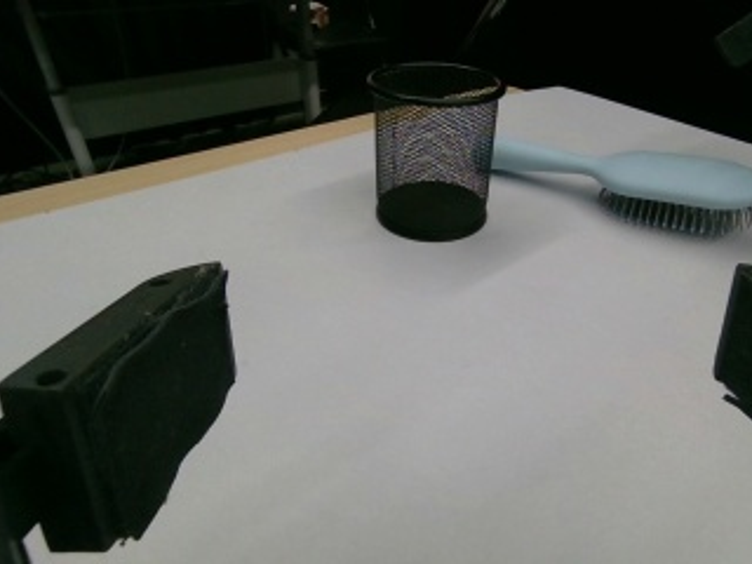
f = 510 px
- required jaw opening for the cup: 7.6 cm
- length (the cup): 12.8 cm
